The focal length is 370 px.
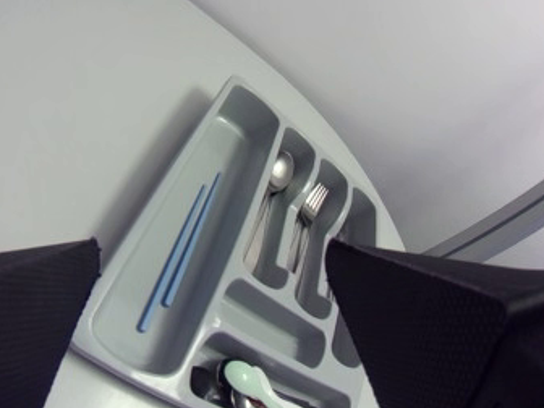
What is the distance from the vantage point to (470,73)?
623 mm

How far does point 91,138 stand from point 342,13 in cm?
49.5

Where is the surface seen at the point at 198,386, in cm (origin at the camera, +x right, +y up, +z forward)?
(-5.2, -14.4, 25.9)

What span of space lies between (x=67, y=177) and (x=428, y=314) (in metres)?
0.300

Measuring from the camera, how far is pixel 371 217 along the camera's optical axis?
51.9 cm

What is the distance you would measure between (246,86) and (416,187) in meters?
0.559

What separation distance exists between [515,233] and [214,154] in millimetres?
533

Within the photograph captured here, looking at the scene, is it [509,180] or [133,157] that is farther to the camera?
[509,180]

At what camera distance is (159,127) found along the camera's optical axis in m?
0.387

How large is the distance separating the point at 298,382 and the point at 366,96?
559 mm

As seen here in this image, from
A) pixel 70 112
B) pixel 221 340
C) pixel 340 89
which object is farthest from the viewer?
pixel 340 89

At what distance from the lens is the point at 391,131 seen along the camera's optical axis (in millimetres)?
748

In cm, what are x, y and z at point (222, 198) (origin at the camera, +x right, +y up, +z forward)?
(-5.4, 0.6, 40.2)

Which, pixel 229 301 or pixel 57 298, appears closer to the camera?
pixel 57 298

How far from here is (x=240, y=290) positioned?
319 millimetres

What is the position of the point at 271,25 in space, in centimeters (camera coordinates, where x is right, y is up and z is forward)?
(0.6, 32.8, 62.5)

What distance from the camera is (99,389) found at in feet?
0.729

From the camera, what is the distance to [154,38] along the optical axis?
0.459 meters

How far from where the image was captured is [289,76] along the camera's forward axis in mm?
695

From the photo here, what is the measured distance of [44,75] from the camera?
304 millimetres

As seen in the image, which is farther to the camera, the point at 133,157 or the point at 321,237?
the point at 321,237

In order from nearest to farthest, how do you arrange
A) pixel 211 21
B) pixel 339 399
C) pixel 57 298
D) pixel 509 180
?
pixel 57 298 < pixel 339 399 < pixel 211 21 < pixel 509 180

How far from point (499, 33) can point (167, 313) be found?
0.714m
